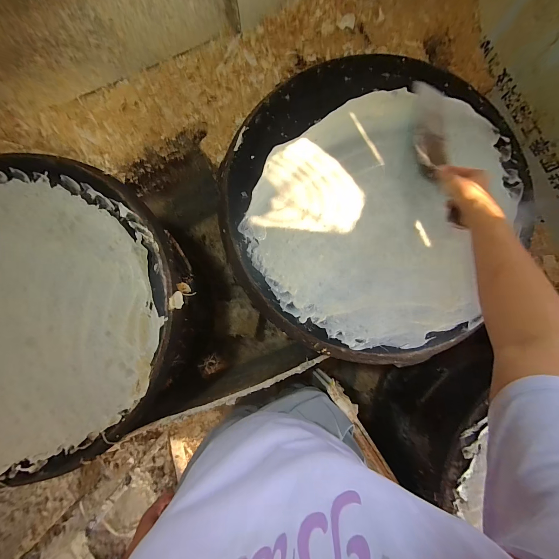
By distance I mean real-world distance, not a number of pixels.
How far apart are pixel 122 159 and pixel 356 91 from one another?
0.571 m

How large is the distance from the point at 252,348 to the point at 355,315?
0.826 m

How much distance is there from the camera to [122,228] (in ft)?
1.749

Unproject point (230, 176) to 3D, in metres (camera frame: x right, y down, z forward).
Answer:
(-0.099, -0.207, 0.544)

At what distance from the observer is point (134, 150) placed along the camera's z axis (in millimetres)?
677

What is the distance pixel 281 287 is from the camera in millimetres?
522

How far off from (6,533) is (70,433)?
0.609 m

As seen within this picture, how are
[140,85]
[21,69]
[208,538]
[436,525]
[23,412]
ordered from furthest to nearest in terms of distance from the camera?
[140,85] > [21,69] > [23,412] > [208,538] > [436,525]

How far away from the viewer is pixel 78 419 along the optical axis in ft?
1.633

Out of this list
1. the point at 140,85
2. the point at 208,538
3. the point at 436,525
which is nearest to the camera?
the point at 436,525

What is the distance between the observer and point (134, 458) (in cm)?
114.0

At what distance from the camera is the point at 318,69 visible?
56.9 cm

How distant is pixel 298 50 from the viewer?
26.75 inches

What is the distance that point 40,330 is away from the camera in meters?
0.505

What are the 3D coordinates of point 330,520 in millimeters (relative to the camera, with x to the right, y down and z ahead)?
(37, 172, 194)

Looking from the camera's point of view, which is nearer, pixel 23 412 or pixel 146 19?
pixel 23 412

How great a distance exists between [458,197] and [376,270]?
0.173 metres

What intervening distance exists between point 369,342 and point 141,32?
2.710 ft

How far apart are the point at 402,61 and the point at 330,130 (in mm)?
220

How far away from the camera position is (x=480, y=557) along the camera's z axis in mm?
144

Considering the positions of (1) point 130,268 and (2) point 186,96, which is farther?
(2) point 186,96

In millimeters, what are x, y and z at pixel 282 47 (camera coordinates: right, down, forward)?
(7, -579, 675)

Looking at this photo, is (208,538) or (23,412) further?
(23,412)
